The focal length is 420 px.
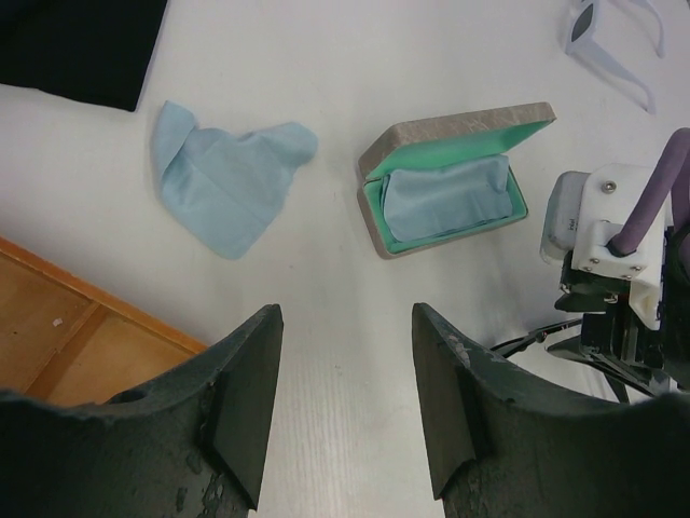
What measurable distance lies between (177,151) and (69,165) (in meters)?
0.070

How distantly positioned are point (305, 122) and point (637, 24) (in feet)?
1.762

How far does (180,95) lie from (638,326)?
0.336 meters

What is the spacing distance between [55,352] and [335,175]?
0.227m

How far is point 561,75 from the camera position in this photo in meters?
0.491

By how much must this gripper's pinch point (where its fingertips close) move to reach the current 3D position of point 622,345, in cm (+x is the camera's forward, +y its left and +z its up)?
(6.2, -14.0, -2.5)

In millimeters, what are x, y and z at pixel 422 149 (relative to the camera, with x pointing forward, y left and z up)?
(313, -52, 81)

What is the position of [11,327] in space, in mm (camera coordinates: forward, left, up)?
(242, 198, -40)

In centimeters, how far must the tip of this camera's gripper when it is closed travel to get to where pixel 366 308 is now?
18.2

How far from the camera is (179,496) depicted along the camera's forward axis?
6.4 centimetres

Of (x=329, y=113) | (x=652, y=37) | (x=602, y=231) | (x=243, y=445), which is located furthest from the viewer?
(x=652, y=37)

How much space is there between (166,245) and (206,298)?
1.79 inches

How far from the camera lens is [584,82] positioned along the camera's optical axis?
1.653 feet

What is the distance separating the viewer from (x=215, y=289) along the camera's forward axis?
293mm

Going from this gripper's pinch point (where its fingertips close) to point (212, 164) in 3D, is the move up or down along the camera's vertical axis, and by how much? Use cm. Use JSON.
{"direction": "up", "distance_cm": 8.5}

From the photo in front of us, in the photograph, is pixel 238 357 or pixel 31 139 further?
pixel 31 139

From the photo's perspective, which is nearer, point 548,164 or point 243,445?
point 243,445

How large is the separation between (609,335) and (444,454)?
0.522 ft

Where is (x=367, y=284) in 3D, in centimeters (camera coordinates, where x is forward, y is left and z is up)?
(33.5, -1.2, -2.1)

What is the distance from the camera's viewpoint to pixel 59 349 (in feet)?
0.692

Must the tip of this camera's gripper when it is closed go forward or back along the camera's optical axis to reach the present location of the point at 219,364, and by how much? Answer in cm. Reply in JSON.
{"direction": "back", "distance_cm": 5.8}

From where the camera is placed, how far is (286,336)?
30.2cm

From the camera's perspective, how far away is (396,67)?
0.403 meters

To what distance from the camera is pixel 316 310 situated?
315mm

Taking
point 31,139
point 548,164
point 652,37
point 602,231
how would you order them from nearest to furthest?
point 602,231, point 31,139, point 548,164, point 652,37

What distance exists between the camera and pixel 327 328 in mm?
314

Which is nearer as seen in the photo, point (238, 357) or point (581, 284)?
point (238, 357)
